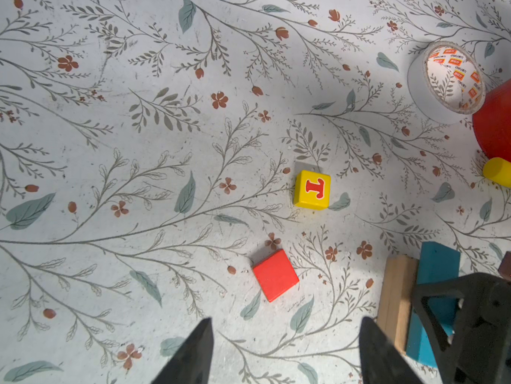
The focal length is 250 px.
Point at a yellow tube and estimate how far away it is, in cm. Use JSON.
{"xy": [501, 171], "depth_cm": 28.9}
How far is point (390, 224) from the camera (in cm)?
26.5
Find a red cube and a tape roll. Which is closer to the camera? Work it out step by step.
Red cube: pixel (276, 276), depth ~ 21.1 cm
Tape roll: pixel (446, 86), depth ~ 32.7 cm
Compare the depths: 21.1 < 32.7
Closer to the camera: red cube
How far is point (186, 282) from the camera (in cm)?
20.7
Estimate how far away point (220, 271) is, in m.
0.21
